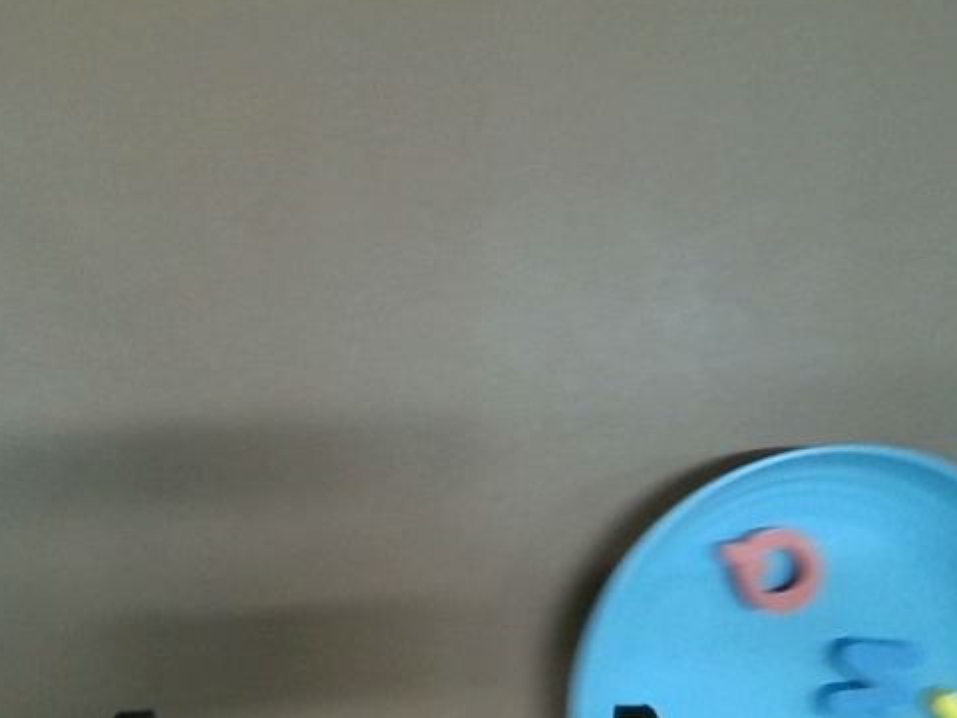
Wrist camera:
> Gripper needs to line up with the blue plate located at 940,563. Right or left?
right
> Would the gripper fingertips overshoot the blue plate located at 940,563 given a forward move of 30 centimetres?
Yes
